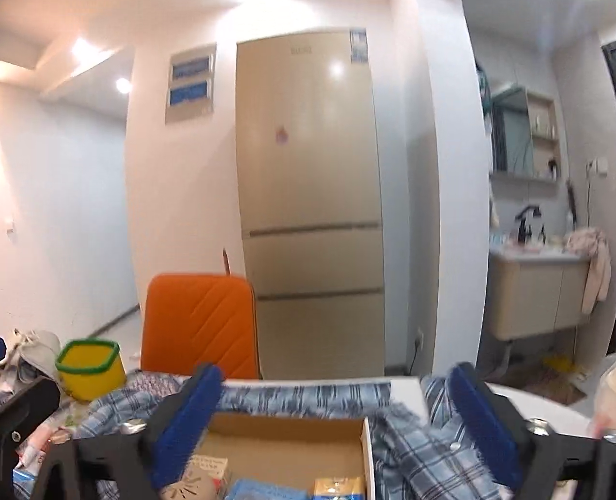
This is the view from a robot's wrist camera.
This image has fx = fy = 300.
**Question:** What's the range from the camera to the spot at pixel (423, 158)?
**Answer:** approximately 1.25 metres

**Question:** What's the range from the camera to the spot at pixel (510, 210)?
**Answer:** approximately 1.47 metres

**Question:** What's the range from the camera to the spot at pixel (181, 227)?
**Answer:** approximately 1.61 metres

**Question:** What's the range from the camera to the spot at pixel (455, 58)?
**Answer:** approximately 1.00 metres

